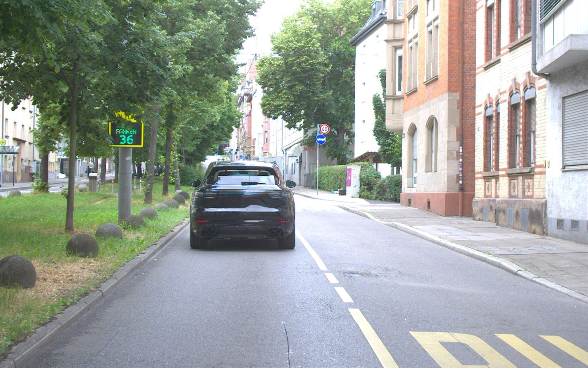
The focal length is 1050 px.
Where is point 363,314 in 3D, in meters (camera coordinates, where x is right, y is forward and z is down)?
(0.75, 11.11, 1.41)

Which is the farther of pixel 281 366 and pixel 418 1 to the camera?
pixel 418 1

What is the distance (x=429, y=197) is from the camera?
129 ft

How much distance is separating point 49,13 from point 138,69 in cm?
914

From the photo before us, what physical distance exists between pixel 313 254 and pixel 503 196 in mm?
12143

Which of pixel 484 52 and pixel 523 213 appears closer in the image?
pixel 523 213

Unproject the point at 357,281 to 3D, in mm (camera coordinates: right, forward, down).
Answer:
(891, 14311, 1366)

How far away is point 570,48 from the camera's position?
66.5 ft

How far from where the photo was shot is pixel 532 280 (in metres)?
15.5

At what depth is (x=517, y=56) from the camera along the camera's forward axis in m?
26.9

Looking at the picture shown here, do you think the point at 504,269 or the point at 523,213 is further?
the point at 523,213

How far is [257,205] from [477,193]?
1756 cm

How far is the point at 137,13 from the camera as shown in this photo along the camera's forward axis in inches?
828

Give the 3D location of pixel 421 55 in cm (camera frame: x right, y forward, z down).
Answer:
(531, 4295, -507)

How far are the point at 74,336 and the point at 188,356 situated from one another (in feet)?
4.67

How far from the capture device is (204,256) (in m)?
17.9

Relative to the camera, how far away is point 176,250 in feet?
63.0

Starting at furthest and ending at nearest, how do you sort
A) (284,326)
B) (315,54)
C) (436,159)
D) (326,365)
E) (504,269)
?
(315,54) > (436,159) > (504,269) > (284,326) > (326,365)

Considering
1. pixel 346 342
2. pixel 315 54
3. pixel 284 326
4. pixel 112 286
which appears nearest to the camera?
pixel 346 342

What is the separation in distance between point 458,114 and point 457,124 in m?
0.33

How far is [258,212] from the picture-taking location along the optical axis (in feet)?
60.6

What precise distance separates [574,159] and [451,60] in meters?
14.4

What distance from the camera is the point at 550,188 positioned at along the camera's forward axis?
2370cm
